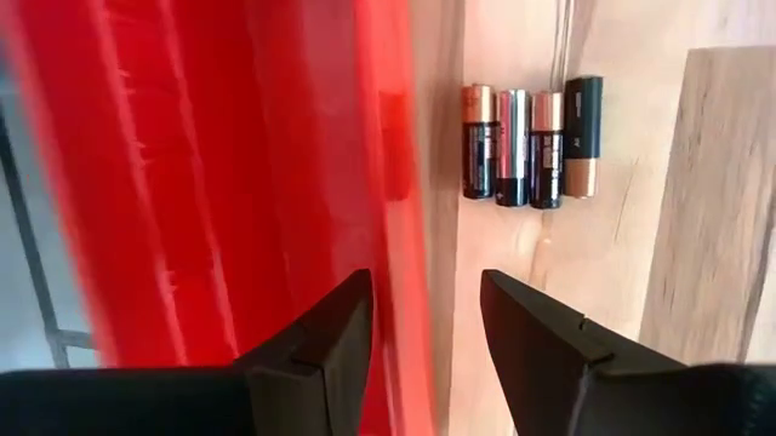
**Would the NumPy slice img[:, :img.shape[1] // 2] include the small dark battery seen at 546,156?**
no

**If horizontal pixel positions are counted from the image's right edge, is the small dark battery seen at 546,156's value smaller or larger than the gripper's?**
smaller

